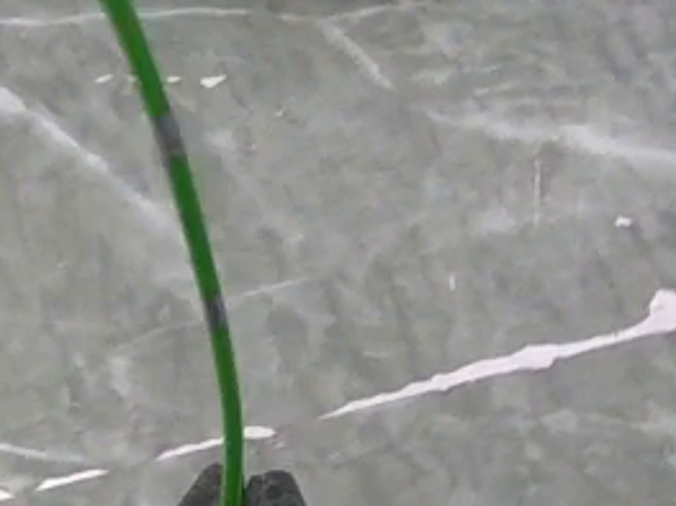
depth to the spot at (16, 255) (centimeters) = 28.9
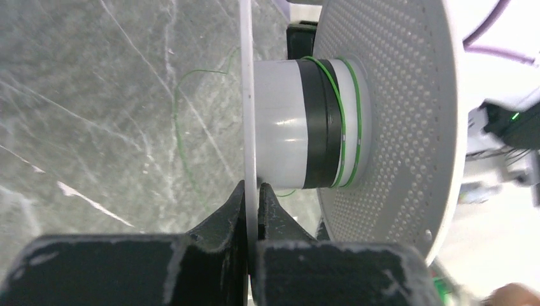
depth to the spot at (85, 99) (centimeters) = 35.7
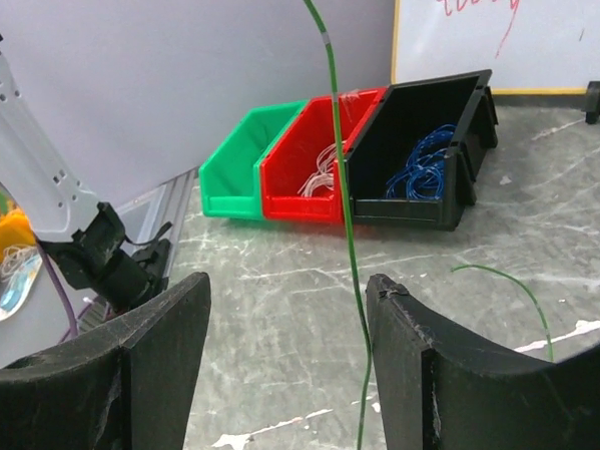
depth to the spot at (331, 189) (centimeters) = 56.3
